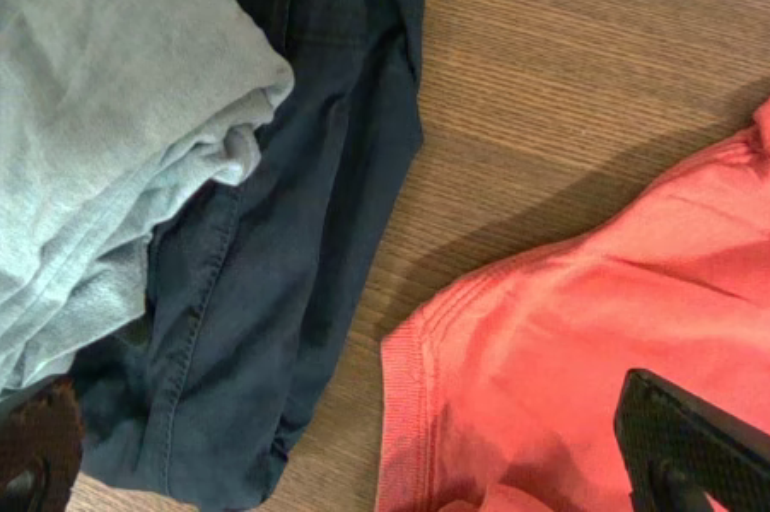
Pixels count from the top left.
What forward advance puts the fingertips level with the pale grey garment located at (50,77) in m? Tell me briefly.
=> 0.109 m along the approach axis.
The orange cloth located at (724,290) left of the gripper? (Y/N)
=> N
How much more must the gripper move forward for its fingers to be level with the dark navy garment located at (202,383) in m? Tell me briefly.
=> Around 0.086 m to go.
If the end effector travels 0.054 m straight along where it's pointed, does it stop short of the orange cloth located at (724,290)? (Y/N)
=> Y
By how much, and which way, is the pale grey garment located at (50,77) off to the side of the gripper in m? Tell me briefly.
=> Should be 0.099 m left.
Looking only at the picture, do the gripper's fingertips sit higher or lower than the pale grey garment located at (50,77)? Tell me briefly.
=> The gripper's fingertips are lower in the picture.
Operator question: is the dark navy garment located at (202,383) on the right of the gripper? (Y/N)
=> N
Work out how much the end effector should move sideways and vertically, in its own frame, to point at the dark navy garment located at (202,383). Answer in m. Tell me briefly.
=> You'd move 0.056 m left and 0.078 m down.
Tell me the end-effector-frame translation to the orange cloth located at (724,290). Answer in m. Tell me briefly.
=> It's 0.144 m right, 0.050 m down and 0.106 m forward.
